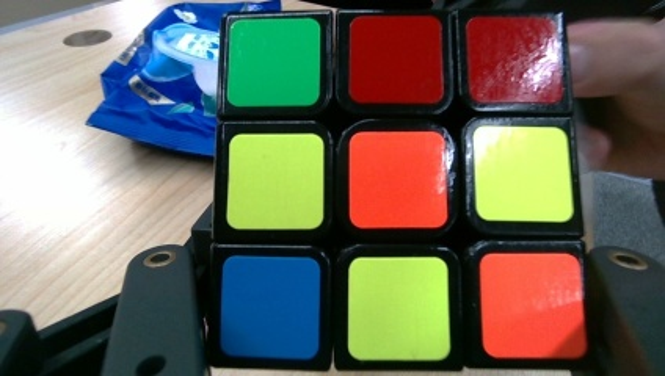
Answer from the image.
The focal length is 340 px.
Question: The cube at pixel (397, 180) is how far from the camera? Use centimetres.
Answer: approximately 6.8 cm

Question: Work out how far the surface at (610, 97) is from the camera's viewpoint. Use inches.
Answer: approximately 5.5 in

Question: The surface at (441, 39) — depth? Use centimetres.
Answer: approximately 6.9 cm

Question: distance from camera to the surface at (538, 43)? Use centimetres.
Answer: approximately 7.0 cm

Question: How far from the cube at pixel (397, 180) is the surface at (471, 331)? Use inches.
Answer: approximately 1.3 in

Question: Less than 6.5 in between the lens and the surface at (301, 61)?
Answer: yes

